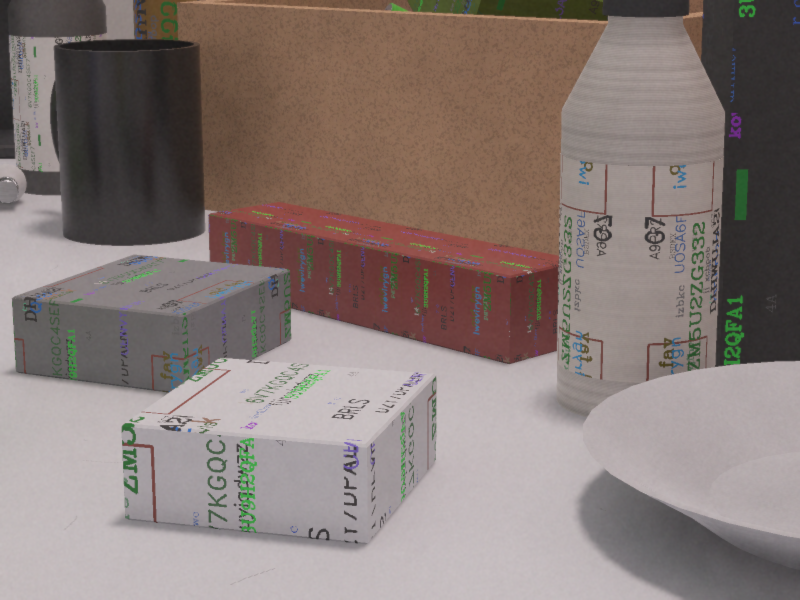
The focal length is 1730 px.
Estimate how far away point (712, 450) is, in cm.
55.5
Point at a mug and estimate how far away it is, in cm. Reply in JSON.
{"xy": [129, 140], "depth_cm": 90.1}
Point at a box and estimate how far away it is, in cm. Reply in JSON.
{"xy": [150, 321], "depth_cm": 64.3}
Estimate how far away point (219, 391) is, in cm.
54.2
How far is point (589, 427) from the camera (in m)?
0.526
